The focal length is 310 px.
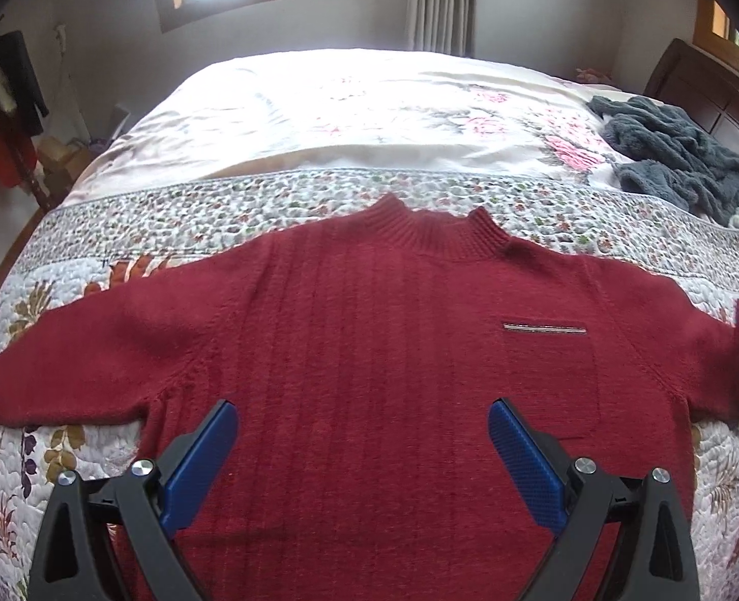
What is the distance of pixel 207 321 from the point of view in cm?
23.9

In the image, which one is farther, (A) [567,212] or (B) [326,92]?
(B) [326,92]

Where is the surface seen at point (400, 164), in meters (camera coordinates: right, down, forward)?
(0.045, -0.194, 0.414)

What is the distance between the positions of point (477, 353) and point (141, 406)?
0.267 m

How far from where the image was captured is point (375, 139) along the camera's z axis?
45.9 cm

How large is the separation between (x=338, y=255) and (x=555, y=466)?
25.5cm

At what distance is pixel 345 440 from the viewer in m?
0.187

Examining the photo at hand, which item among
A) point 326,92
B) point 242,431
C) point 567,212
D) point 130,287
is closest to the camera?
point 242,431

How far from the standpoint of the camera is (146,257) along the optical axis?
1.006 ft

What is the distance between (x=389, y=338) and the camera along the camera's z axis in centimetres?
23.6

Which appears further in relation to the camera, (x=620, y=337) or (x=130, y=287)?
(x=130, y=287)

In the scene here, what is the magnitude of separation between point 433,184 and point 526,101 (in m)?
0.536

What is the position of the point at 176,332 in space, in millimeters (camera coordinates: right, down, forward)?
(-165, 26, 230)

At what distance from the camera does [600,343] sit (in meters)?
0.226

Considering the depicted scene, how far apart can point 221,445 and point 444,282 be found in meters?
0.228

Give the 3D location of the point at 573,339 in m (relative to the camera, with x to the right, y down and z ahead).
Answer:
(0.182, 0.033, 0.234)

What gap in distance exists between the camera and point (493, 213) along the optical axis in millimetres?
353

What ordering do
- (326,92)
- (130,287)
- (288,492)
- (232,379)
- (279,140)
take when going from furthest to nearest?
(326,92)
(279,140)
(130,287)
(232,379)
(288,492)

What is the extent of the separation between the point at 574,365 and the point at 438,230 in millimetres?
193

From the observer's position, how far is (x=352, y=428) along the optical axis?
19.2 centimetres

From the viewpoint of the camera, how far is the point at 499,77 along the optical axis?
0.685 meters

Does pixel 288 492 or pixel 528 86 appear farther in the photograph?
pixel 528 86

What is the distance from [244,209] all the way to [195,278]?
128 mm
